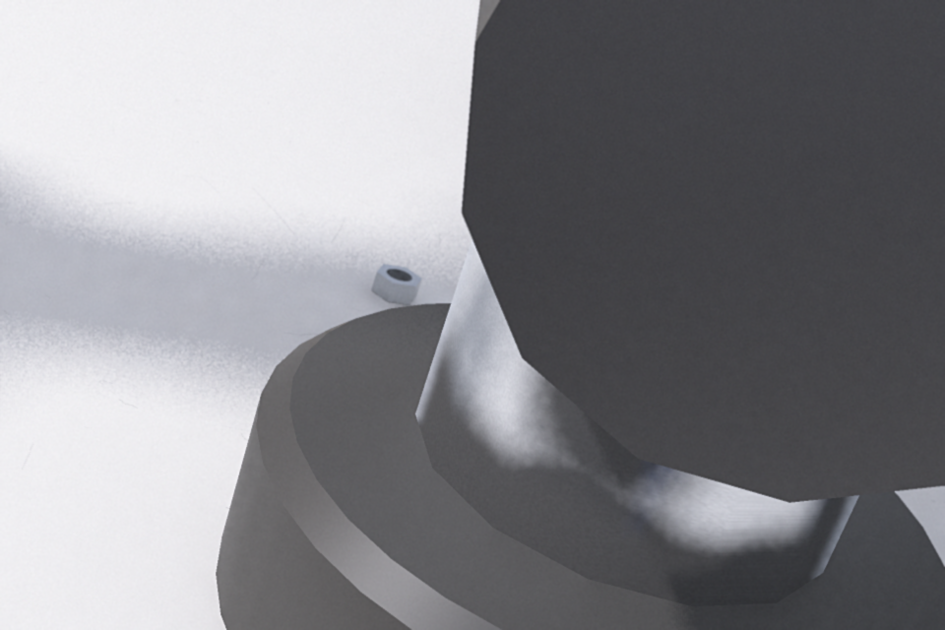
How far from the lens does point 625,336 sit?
0.590ft

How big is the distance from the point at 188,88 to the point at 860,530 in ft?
0.857

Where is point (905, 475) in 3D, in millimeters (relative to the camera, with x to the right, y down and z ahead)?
(52, 19, 186)

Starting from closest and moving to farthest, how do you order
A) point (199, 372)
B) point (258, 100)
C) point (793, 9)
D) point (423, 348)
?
point (793, 9) → point (423, 348) → point (199, 372) → point (258, 100)

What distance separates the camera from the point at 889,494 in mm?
261

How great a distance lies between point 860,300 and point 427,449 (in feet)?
0.246

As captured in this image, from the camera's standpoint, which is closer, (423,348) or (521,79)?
(521,79)

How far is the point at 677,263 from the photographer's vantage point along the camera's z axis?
17.6 centimetres

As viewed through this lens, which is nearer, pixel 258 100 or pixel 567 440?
pixel 567 440

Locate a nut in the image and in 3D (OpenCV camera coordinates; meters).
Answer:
(396, 284), at (-0.017, -0.007, 0.352)

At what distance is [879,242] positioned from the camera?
174mm

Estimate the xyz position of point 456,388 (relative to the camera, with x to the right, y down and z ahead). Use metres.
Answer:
(-0.002, 0.010, 0.220)

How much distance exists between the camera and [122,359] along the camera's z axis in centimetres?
29.7

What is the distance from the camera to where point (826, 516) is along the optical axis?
0.712ft

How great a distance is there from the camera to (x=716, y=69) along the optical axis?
167mm

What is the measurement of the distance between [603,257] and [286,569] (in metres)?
0.067

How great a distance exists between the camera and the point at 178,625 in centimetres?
23.2

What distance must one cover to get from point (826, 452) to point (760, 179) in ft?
0.117
